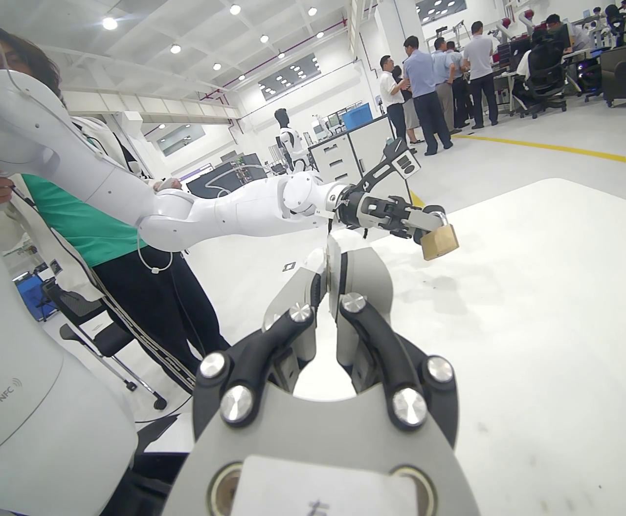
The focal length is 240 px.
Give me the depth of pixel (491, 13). 422.3 cm
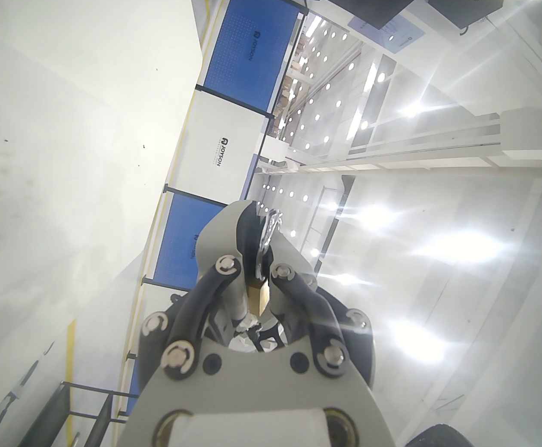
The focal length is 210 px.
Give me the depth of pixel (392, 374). 374.7 cm
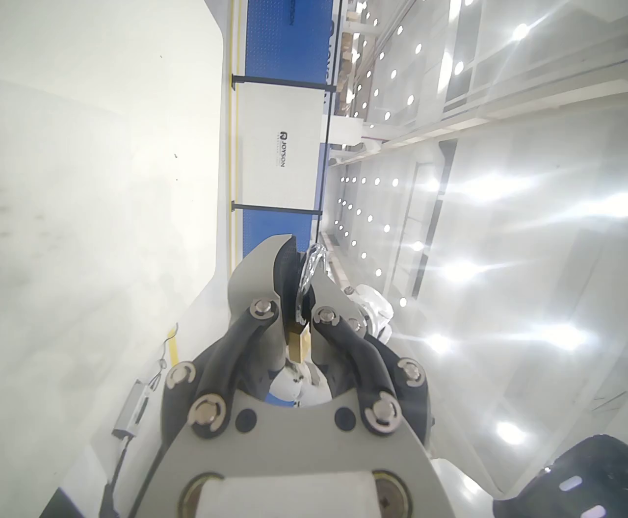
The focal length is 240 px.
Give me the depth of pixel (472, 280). 486.7 cm
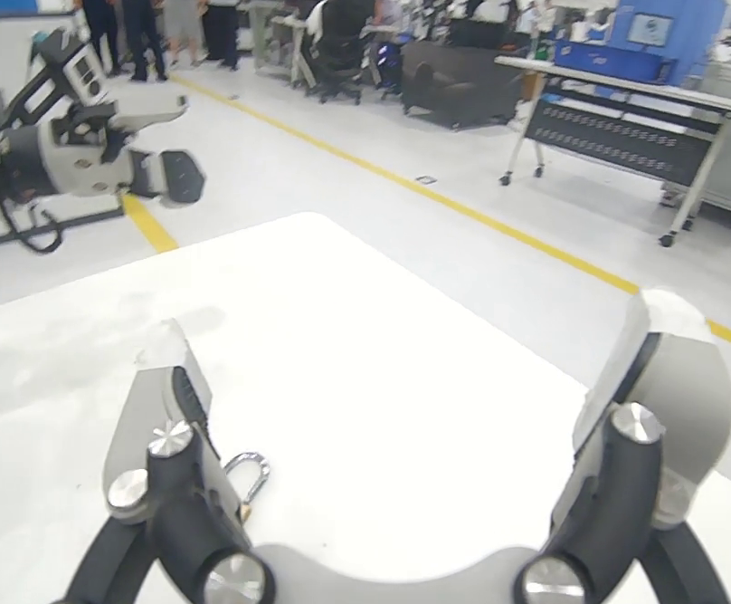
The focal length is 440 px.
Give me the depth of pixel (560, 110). 250.3 cm
